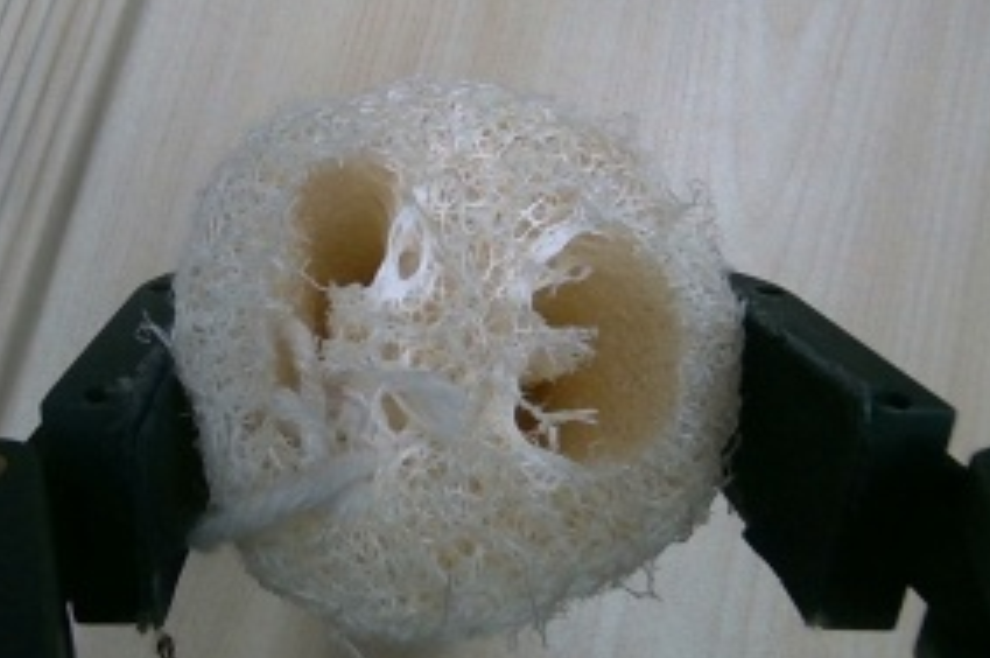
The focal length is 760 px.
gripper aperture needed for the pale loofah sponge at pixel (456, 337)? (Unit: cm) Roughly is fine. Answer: 5 centimetres
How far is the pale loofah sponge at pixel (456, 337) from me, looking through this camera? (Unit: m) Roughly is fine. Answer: 0.07 metres
